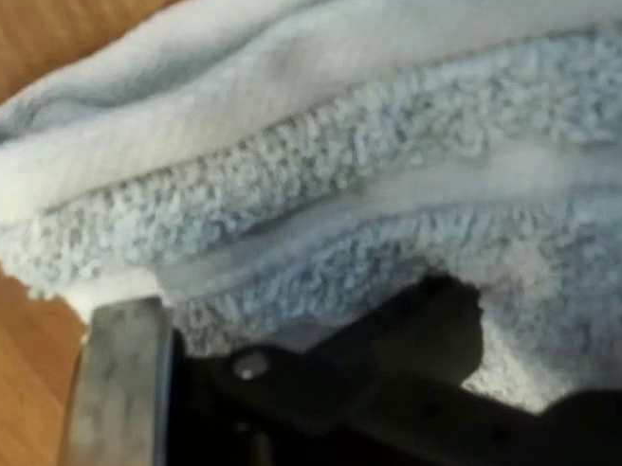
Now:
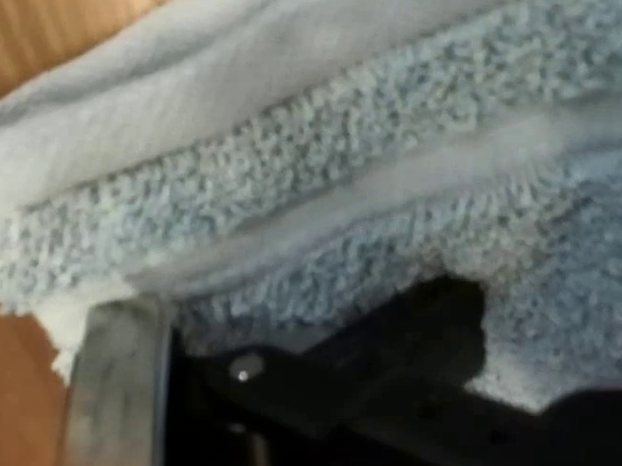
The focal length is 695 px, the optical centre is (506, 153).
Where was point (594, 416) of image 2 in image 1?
on the gripper
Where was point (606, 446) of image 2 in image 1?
on the gripper
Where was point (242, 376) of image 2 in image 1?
on the gripper
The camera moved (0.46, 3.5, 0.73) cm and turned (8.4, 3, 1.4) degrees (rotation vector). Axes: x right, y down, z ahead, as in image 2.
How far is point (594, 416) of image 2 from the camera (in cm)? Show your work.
Match in image 1: it moves with the camera, so can't triangulate
Depth ≈ 8.5 cm
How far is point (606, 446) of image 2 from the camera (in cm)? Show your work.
Match in image 1: it moves with the camera, so can't triangulate
Depth ≈ 7.3 cm
